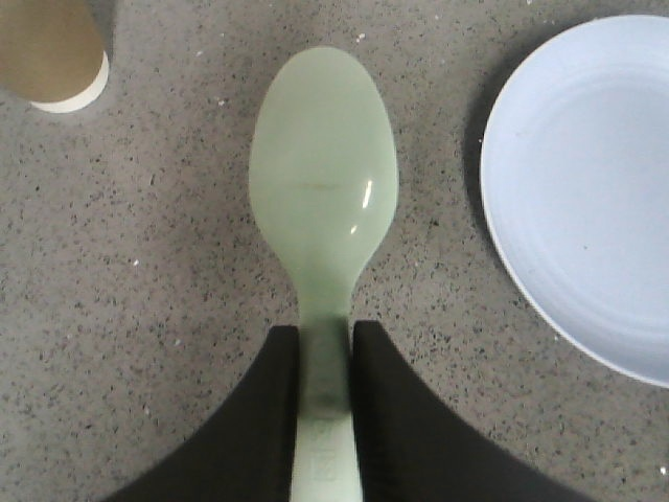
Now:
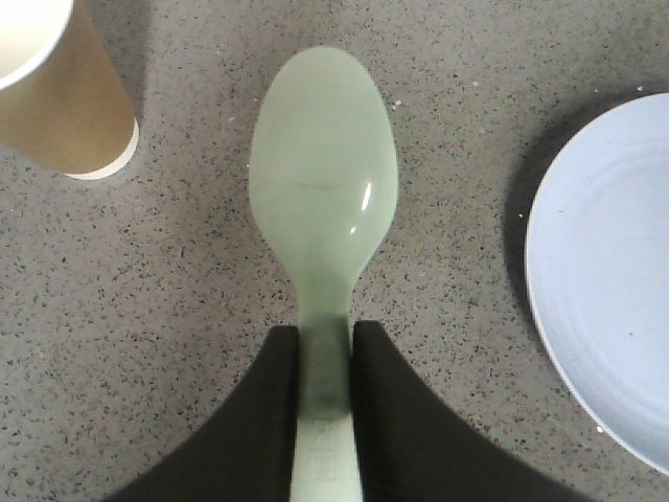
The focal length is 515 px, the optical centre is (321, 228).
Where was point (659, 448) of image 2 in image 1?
[613, 351]
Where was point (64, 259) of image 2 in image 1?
[38, 188]
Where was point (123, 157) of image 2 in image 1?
[93, 88]
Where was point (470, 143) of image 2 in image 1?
[432, 73]
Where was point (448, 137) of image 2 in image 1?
[411, 68]
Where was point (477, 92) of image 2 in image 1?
[438, 25]
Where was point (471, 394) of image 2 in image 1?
[433, 307]
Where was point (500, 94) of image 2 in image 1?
[460, 27]
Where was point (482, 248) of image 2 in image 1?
[443, 172]
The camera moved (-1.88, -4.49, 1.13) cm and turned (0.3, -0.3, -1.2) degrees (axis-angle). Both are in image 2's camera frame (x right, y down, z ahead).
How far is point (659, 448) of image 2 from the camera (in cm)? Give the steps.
Same point in image 1: (613, 351)
Lens distortion: small
With the camera's turn undone = (613, 351) rotated by (-0.3, 0.3, 1.2) degrees = (614, 360)
Shift in y = 360 − 448 = -88 px
Pixels from centre = 360 − 228 = 132 px
Depth = (focal length × move down − pixels from centre × move ahead) ÷ shift = (515 × (-4.49) − 132 × 1.13) ÷ (-88) = (-2312.35 − 149.16) ÷ (-88) = -2461.51 ÷ (-88) = 28.0 cm
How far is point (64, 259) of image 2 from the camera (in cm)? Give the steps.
Same point in image 1: (38, 188)
Lens distortion: small
With the camera's turn undone = (38, 188) rotated by (-0.3, 0.3, 1.2) degrees = (42, 185)
Shift in y = 185 − 259 = -74 px
Pixels from centre = 185 − 228 = -43 px
Depth = (focal length × move down − pixels from centre × move ahead) ÷ shift = (515 × (-4.49) − (-43) × 1.13) ÷ (-74) = (-2312.35 − (-48.59)) ÷ (-74) = -2263.76 ÷ (-74) = 30.6 cm
